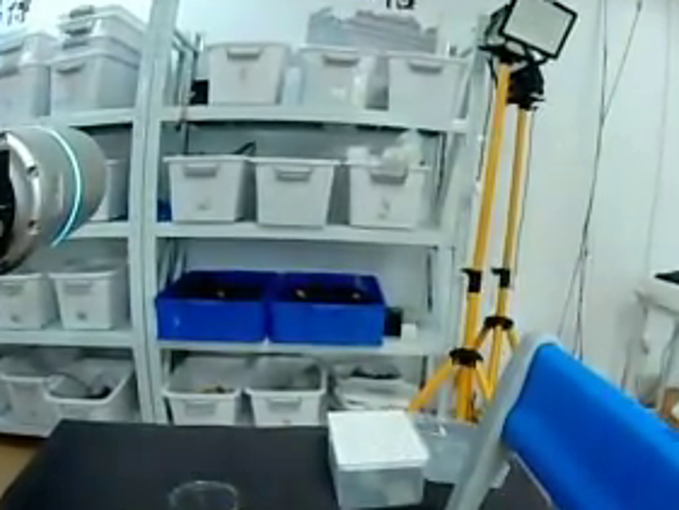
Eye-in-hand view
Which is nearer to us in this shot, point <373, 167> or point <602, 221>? point <373, 167>
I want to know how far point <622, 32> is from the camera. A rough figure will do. 2.3 m
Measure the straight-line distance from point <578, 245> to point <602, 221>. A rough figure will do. 0.2 m
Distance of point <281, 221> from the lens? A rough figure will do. 1.8 m
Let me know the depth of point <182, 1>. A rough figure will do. 2.2 m
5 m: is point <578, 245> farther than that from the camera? no
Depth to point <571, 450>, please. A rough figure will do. 0.2 m
